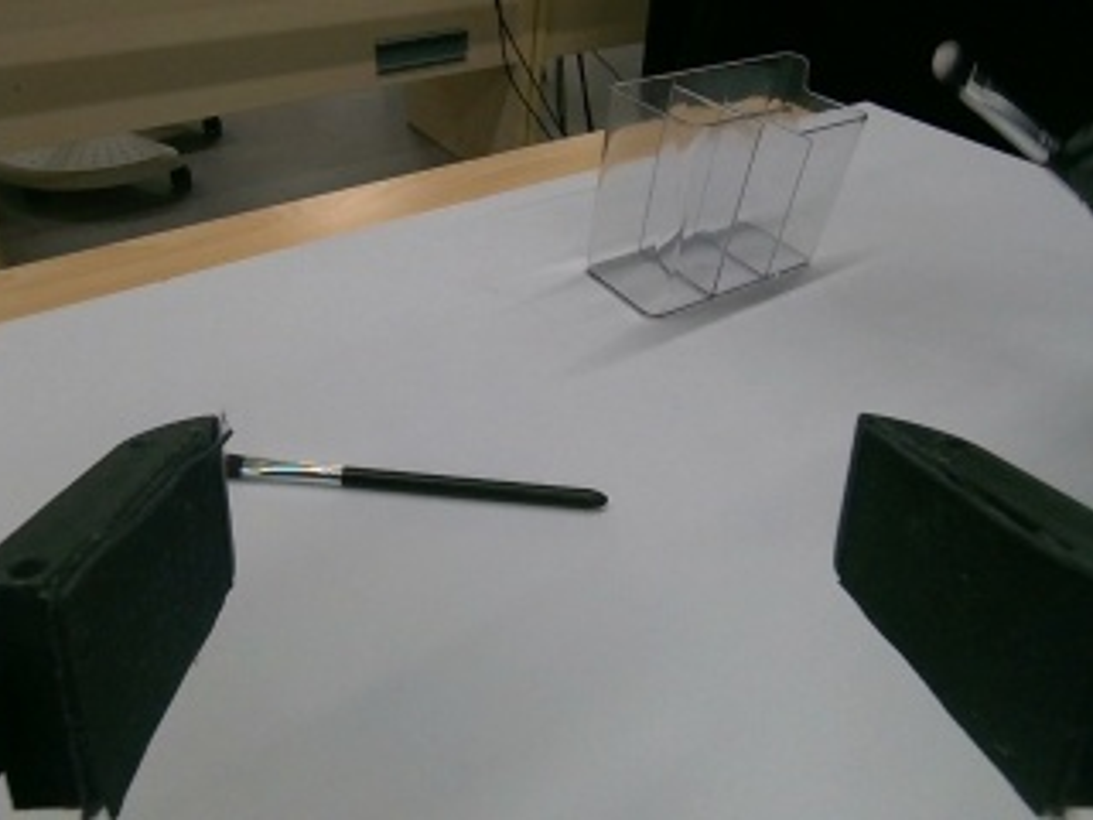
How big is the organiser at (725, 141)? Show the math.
Actual size ≈ 13.4 cm
Opposite edges: (595, 206), (847, 162)
Size in the image = √((847 - 595)² + (206 - 162)²) = 256 px
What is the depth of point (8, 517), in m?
0.278
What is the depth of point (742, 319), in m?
0.385
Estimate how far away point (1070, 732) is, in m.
0.062
